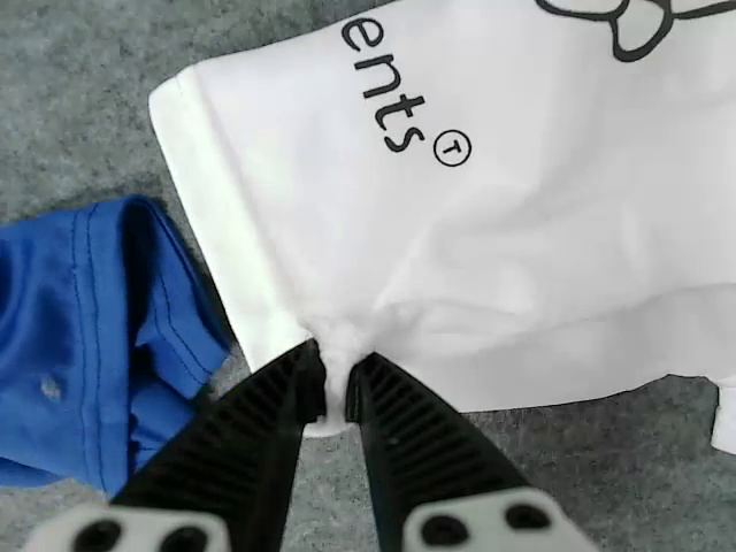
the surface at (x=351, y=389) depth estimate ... 12.8 cm
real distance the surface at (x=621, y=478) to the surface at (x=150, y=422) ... 20.0 cm
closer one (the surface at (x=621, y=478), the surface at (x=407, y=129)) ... the surface at (x=407, y=129)
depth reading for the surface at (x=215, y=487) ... 8.3 cm
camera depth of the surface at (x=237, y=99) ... 16.3 cm
